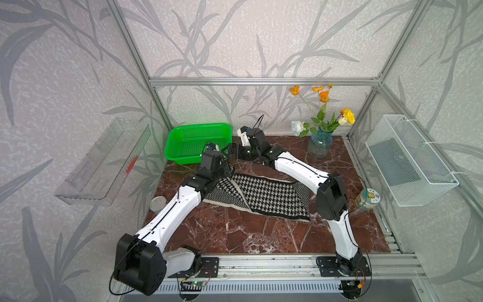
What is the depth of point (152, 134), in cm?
103.7
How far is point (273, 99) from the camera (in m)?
1.072
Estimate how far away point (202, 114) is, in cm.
115.3
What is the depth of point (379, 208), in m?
0.965
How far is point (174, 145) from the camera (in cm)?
113.1
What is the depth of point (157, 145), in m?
1.098
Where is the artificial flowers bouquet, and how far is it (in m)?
(322, 120), 0.941 m
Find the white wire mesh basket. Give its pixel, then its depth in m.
(389, 143), 0.944 m
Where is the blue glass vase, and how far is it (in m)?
(319, 144), 1.035 m
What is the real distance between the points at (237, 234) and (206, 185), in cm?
38.2
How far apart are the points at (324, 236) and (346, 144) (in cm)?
64.7
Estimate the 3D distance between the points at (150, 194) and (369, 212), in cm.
113.8
